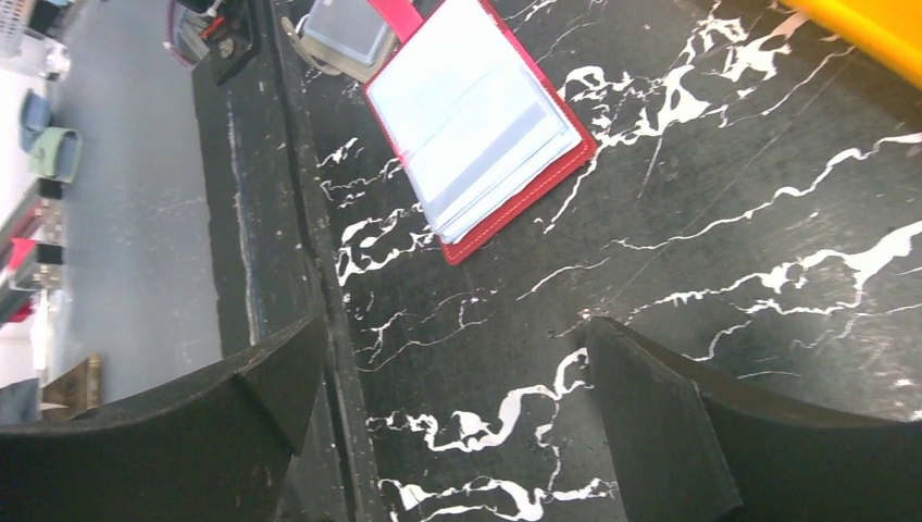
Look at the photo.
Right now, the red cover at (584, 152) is 132 mm from the gripper tips.
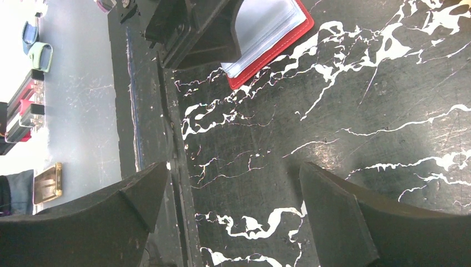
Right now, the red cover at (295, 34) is 146 mm from the gripper tips.
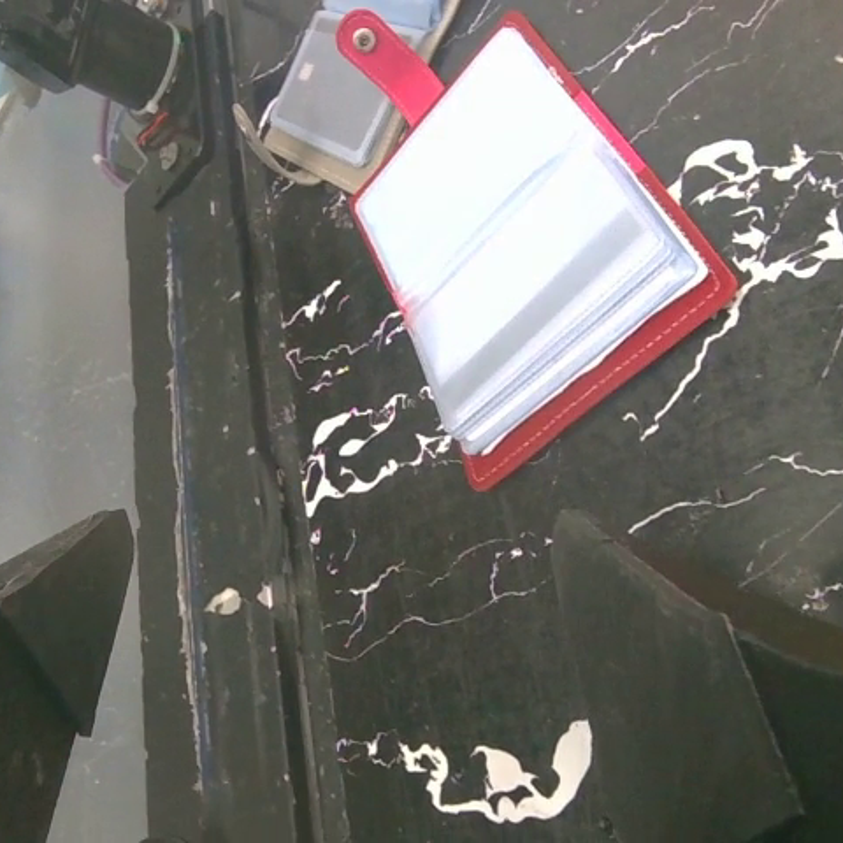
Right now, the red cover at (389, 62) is 241 mm from the gripper tips.
